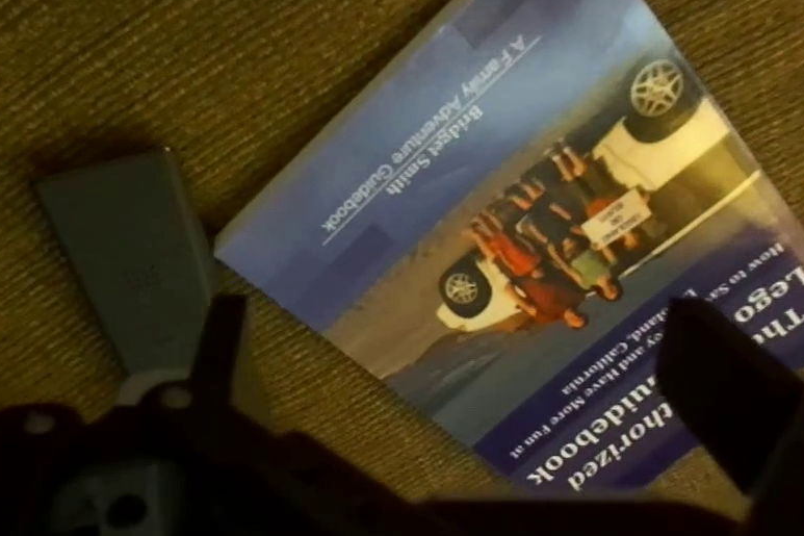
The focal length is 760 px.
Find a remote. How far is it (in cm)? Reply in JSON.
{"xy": [127, 245], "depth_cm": 24.2}
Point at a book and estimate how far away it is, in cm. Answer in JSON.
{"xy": [468, 209], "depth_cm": 26.4}
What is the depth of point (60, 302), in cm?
26.5
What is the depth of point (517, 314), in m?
0.289
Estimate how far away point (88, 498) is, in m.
0.110
